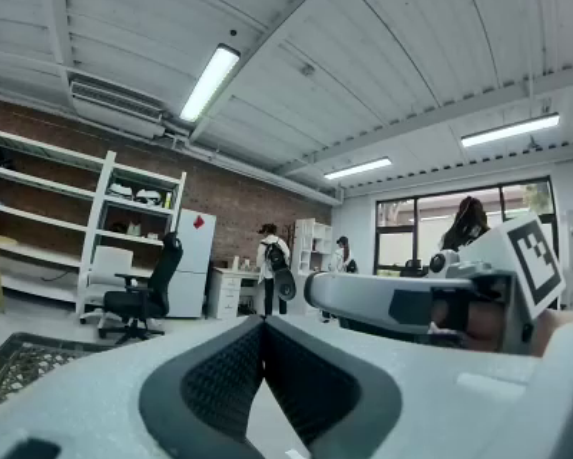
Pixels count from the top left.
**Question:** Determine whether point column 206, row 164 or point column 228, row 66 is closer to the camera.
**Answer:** point column 228, row 66

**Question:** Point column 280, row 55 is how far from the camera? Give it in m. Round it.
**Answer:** 1.7 m

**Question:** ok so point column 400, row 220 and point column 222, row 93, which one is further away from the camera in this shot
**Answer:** point column 400, row 220

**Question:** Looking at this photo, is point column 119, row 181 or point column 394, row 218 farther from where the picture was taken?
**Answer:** point column 394, row 218

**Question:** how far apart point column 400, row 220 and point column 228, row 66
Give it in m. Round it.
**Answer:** 4.4 m

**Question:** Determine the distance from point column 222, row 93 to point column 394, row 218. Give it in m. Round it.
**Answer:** 4.2 m

